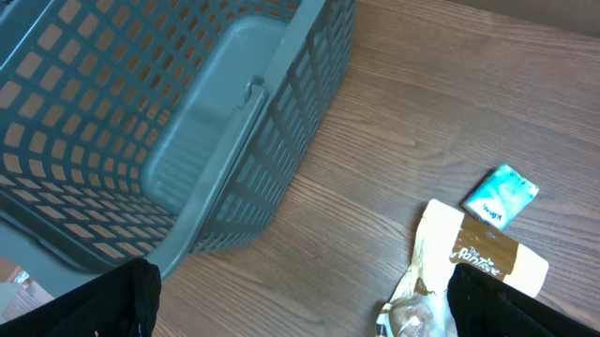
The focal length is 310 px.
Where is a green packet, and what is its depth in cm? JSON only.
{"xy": [504, 193], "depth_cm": 37.8}
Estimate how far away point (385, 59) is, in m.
0.495
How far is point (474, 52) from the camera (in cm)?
47.0
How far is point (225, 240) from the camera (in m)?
0.304
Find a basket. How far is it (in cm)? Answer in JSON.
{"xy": [165, 94], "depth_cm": 46.8}
